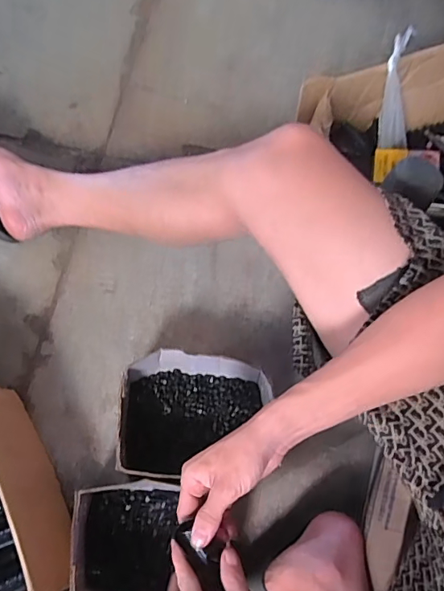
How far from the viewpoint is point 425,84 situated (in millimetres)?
855

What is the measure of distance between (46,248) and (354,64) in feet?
2.091

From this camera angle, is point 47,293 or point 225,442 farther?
point 47,293

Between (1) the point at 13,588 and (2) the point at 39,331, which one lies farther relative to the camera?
(2) the point at 39,331

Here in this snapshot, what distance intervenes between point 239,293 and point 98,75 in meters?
0.478

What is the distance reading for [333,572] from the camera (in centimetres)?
49.3

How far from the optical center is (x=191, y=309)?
76.5 centimetres

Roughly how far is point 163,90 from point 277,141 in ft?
1.425

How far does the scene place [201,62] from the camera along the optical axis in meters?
0.955

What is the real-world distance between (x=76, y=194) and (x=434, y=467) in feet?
1.895

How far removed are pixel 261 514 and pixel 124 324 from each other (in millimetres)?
359

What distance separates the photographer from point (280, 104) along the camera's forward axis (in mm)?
944

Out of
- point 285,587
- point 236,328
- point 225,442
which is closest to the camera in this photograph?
point 225,442

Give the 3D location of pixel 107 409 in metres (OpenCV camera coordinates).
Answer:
(-0.175, 0.181, 0.680)

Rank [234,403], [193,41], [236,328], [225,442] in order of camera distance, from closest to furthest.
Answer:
[225,442], [234,403], [236,328], [193,41]

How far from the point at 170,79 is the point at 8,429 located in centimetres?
66.3

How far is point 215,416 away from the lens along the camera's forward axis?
2.195 feet

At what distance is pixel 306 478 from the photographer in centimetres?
65.2

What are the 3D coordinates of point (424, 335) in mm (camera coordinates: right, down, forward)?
(168, 43, 416)

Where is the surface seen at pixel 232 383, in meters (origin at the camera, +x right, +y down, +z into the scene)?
(0.014, 0.140, 0.679)

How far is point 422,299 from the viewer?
1.394ft

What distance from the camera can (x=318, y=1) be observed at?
1.037 metres

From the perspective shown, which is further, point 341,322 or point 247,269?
point 247,269
